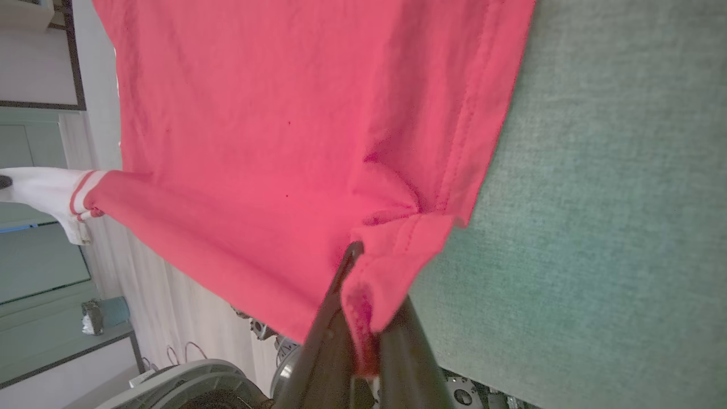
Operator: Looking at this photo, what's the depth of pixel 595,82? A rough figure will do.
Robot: Roughly 94 mm
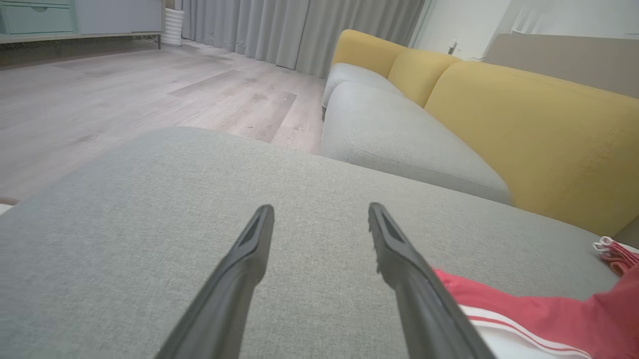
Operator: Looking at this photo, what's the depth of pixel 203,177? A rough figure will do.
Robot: Roughly 315 mm
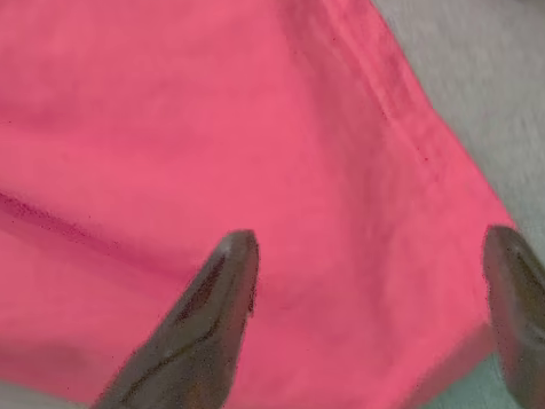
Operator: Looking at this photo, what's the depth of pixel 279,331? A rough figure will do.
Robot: Roughly 161 mm
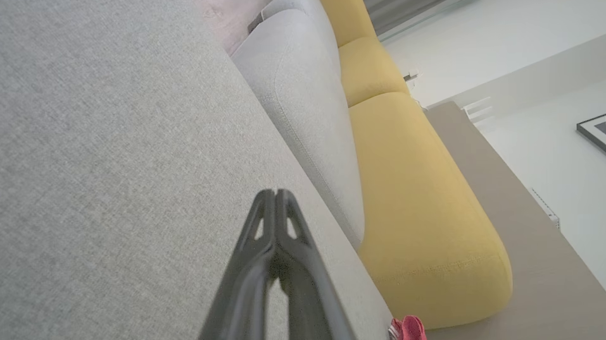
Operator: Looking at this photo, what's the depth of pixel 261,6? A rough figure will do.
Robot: Roughly 2236 mm
